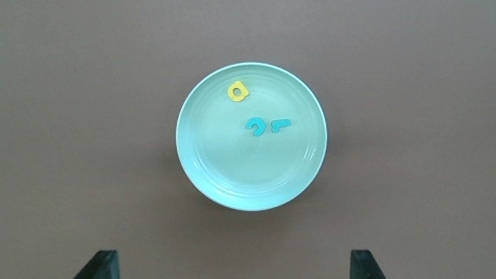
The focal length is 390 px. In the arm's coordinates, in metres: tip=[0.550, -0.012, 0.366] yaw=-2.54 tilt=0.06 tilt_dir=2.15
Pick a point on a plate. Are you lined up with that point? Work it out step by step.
Plate: pixel (252, 135)
Going straight down, the gripper lands at: (253, 116)
Gap right in the picture ≈ -0.002 m
Gap up in the picture ≈ -0.026 m
Picture right, in the arm's axes = (cos(yaw), sin(yaw)) = (cos(-2.54), sin(-2.54)) = (-0.824, -0.566)
Picture up, in the arm's axes = (-sin(yaw), cos(yaw)) = (0.566, -0.824)
Move = gap right * picture right + gap up * picture up = -0.002 * (-0.824, -0.566) + (-0.026) * (0.566, -0.824) = (-0.013, 0.023) m
Target = tip + move = (0.550, -0.012) + (-0.013, 0.023) = (0.537, 0.011) m
Distance to move = sqrt((-0.013)^2 + 0.023^2) = 0.026 m
Lined up (within 0.02 m)? 0.026 >= 0.02, so no
